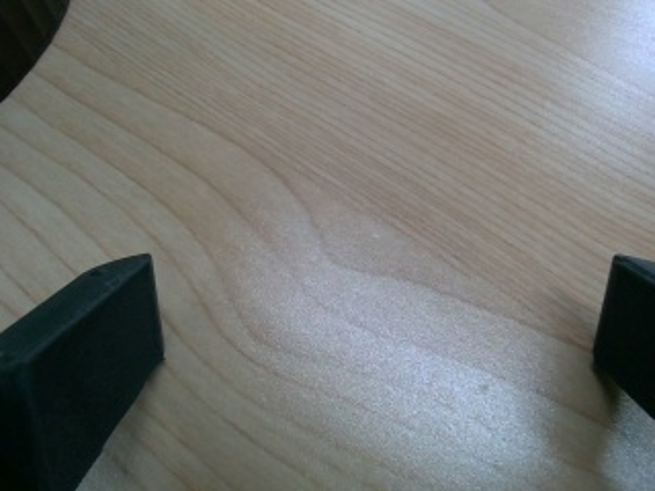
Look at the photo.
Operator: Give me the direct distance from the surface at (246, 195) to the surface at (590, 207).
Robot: 8.9 cm
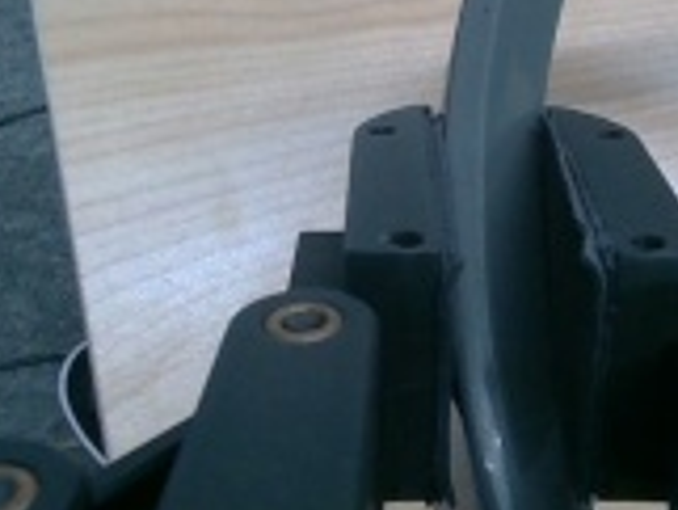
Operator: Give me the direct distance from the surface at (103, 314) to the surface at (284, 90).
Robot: 6.7 cm
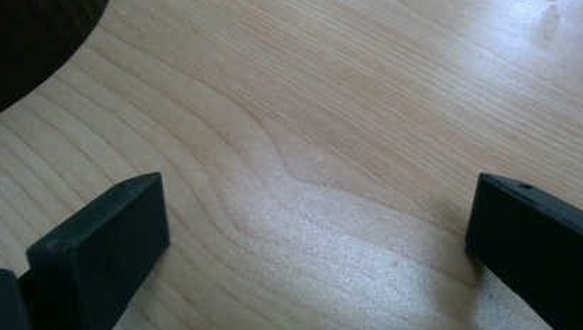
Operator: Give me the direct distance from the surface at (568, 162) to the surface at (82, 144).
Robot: 17.7 cm
